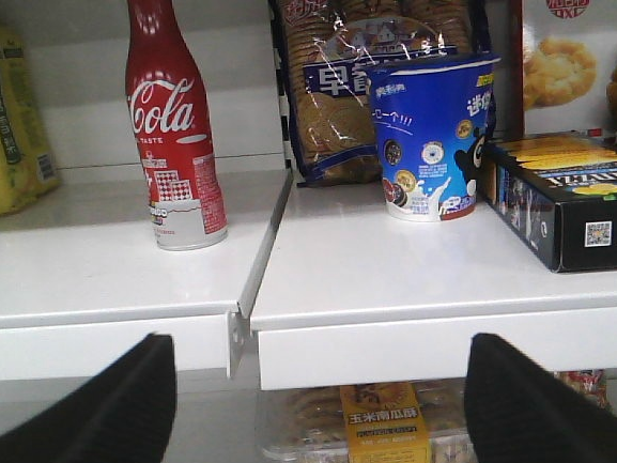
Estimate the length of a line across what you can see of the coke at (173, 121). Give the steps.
True size ≈ 4.9 cm
Edge pixels: (132, 129), (207, 116)
Size in the image = √((207 - 132)² + (129 - 116)²) = 76 px
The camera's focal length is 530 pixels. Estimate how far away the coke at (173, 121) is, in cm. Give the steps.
Depth = focal length · true size / size in the image = 530 · 4.9 / 76 = 34.2 cm
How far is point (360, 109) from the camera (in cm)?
48.6
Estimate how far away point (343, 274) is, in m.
0.31
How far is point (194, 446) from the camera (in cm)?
62.4
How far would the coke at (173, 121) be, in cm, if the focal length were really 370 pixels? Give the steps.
Depth = focal length · true size / size in the image = 370 · 4.9 / 76 = 23.9 cm
